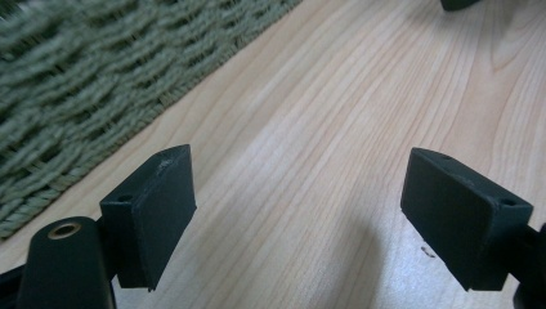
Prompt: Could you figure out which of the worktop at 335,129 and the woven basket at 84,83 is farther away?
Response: worktop

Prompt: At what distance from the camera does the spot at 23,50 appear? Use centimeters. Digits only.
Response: 8.4

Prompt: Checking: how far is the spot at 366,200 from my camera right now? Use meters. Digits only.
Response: 0.118

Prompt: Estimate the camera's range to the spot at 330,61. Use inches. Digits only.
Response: 6.3

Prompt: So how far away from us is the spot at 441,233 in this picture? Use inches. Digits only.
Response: 3.2

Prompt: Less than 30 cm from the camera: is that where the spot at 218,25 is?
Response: yes

